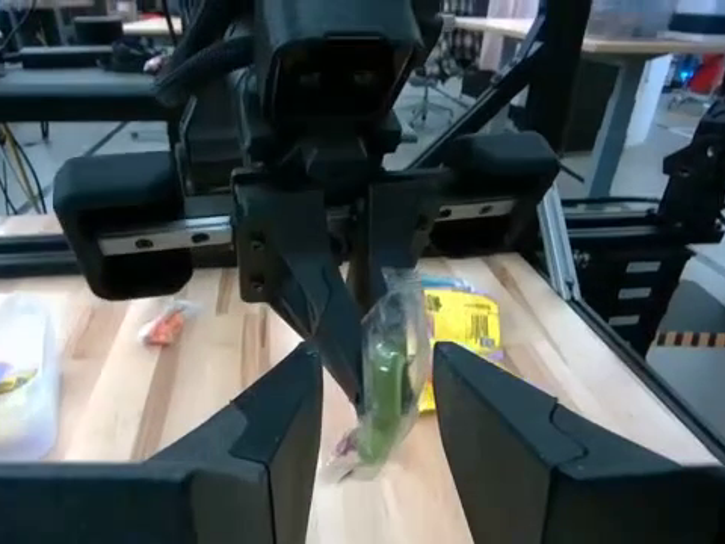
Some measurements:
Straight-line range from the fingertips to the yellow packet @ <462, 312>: 37.0 centimetres.
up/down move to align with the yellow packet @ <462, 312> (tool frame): Down: 13.4 centimetres.
